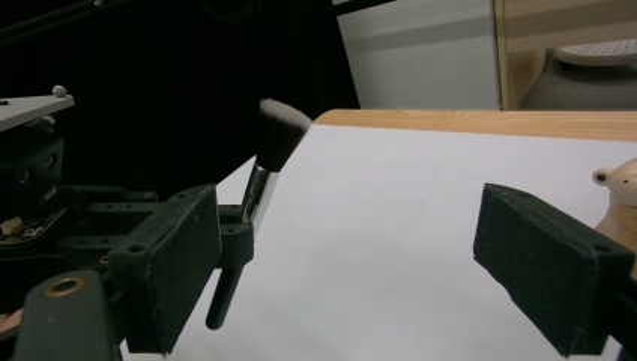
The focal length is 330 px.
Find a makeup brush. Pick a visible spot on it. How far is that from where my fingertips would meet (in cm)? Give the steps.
Where the fingertips would meet: pixel (343, 199), depth ≈ 11.2 cm
Makeup brush: pixel (284, 124), depth ≈ 15.4 cm
Ahead = object depth − fingertip depth = 15.4 − 11.2 = 4.2 cm
Right of the fingertips ≈ -2.4 cm
Down from the fingertips ≈ -3.3 cm
Total distance = √(ahead² + right² + down²) = √(4.2² + (-2.4)² + (-3.3)²) = 5.9 cm
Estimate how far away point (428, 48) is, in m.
1.466
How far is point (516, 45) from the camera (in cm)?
127.7
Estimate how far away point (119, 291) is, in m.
0.063
